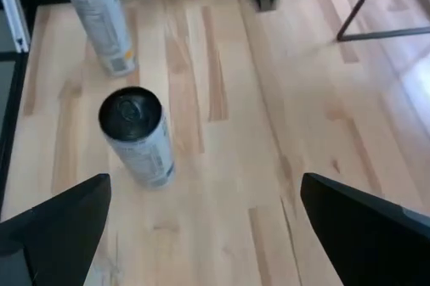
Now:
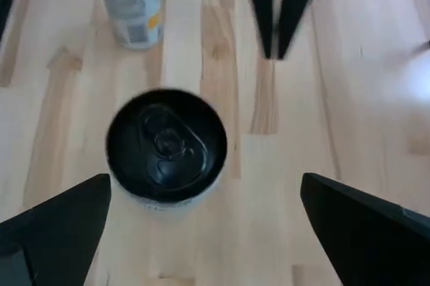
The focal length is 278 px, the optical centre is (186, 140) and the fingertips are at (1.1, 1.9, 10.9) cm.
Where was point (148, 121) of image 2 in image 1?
[119, 105]
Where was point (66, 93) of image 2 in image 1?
[73, 114]
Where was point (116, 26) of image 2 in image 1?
[103, 62]
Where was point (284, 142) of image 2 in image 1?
[235, 124]
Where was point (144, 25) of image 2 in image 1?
[123, 58]
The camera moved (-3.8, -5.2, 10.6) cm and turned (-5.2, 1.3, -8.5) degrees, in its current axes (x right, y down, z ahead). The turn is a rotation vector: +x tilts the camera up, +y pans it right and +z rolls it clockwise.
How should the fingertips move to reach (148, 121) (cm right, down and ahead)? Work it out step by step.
Match in image 1: (119, 105)
Lens distortion: small
With the camera's turn undone = (119, 105) rotated by (5.2, -1.3, 8.5) degrees = (119, 69)
Shift in y = 69 - 121 = -52 px
Pixels from centre = 69 - 140 = -71 px
Depth = (focal length · move down - pixels from centre · move ahead) / shift = (278 · (-5.2) - (-71) · 10.6) / (-52) = (-1445.6 - (-752.6)) / (-52) = -693 / (-52) = 13.3 cm
Right of the camera = (x - centre x) · depth / focal length = (148 - 186) · 13.3 / 278 = -1.8 cm
Down from the camera = (y - centre y) · depth / focal length = (121 - 140) · 13.3 / 278 = -0.9 cm
Offset = (right, down, depth) - fingertips = (-1.8, -0.9, 13.3) - (1.1, 1.9, 10.9) = (-2.9, -2.8, 2.4) cm
Between the fingers? no
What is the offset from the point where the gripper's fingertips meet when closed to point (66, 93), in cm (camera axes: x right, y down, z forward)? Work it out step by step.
Match in image 1: (73, 114)
Lens distortion: small, but the shift is too small to rely on once the turn is undone
Estimated depth ≈ 30.0 cm
Right of the camera = (x - centre x) · depth / focal length = (66 - 186) · 30.0 / 278 = -12.9 cm
Down from the camera = (y - centre y) · depth / focal length = (93 - 140) · 30.0 / 278 = -5.1 cm
Offset = (right, down, depth) - fingertips = (-12.9, -5.1, 30.0) - (1.1, 1.9, 10.9) = (-14.0, -7.0, 19.1) cm
Between the fingers? no
